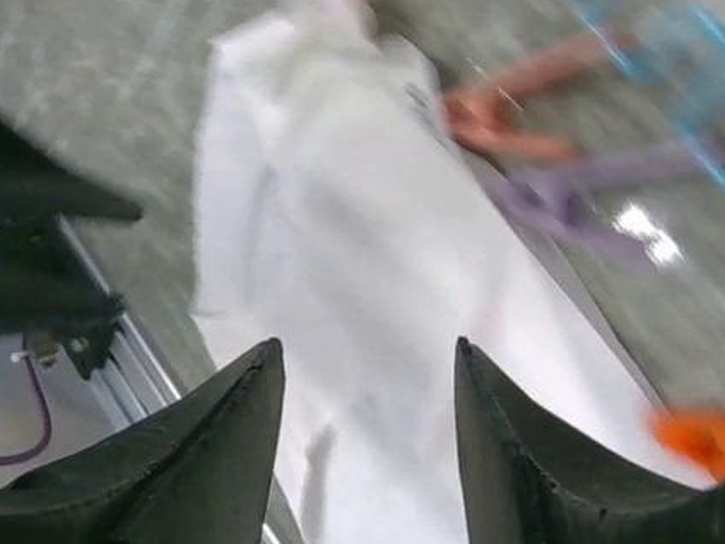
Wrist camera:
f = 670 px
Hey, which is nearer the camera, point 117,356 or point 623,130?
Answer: point 623,130
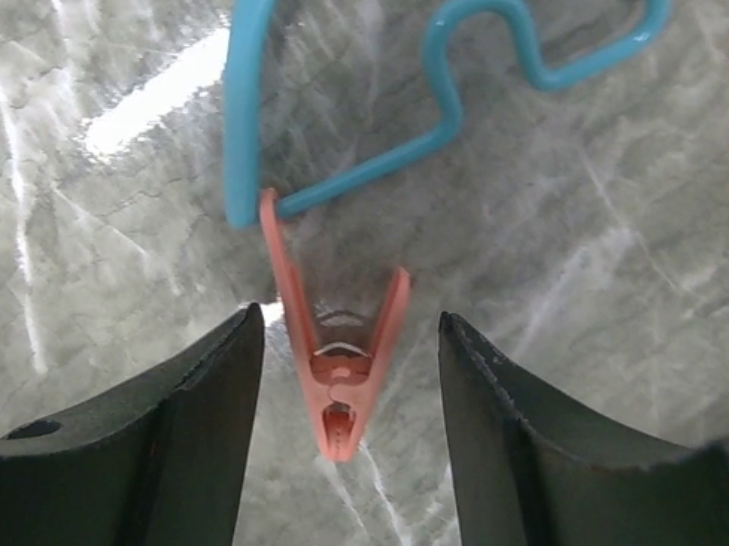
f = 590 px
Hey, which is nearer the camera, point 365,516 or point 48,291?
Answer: point 48,291
